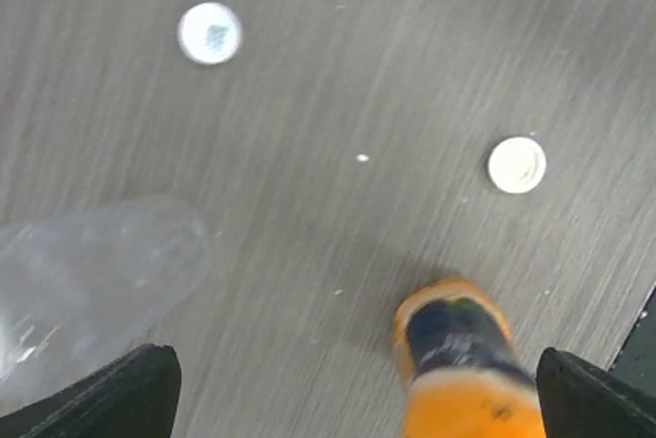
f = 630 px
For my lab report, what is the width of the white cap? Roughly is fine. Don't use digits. three centimetres
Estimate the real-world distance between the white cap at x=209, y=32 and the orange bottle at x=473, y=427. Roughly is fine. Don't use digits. twenty-five centimetres
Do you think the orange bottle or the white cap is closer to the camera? the orange bottle
